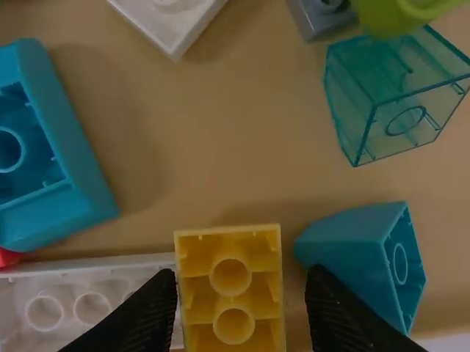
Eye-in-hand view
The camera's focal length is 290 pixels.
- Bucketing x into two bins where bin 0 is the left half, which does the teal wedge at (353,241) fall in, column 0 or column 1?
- column 1
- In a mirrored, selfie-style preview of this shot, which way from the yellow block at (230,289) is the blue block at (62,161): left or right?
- right
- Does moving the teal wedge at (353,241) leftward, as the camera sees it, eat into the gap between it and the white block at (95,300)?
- yes
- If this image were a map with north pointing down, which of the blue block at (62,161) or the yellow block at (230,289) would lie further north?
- the yellow block
